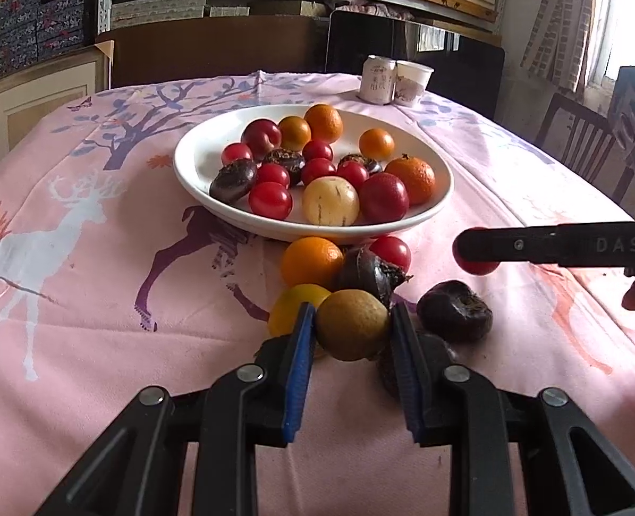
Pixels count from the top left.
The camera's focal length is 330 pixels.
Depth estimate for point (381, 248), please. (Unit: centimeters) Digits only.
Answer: 20.3
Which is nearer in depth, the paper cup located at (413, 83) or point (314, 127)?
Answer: point (314, 127)
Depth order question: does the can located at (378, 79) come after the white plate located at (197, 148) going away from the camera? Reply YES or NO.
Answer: YES
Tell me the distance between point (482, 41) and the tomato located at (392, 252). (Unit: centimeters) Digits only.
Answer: 162.6
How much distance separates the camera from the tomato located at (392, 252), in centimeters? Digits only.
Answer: 20.2
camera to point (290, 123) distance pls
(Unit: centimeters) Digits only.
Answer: 31.5
